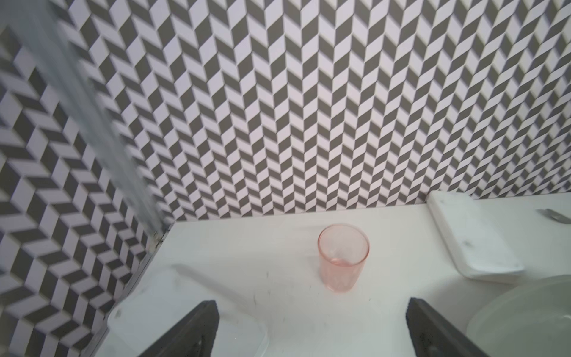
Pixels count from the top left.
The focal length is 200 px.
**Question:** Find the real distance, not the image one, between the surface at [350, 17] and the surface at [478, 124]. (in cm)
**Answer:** 34.0 centimetres

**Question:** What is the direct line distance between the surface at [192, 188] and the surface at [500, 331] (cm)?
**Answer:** 52.5 centimetres

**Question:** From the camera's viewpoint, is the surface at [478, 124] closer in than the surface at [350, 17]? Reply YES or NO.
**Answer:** NO

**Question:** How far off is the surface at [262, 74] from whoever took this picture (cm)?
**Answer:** 32.9 centimetres

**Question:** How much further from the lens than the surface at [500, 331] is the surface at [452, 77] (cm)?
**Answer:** 13.3 centimetres

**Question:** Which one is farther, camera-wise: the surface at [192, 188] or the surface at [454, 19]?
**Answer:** The surface at [192, 188]

